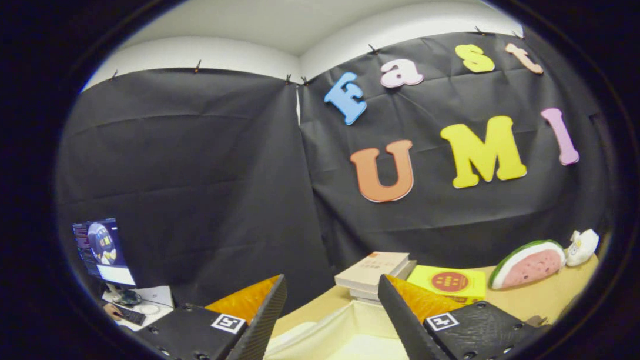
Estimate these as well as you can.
Between the spot at column 367, row 122 and the spot at column 475, row 280, the one lying at greater depth is the spot at column 367, row 122.
Taking depth into account, the spot at column 416, row 272 and the spot at column 367, row 122 are 866mm apart.
The depth of the spot at column 260, row 86 is 1063mm.
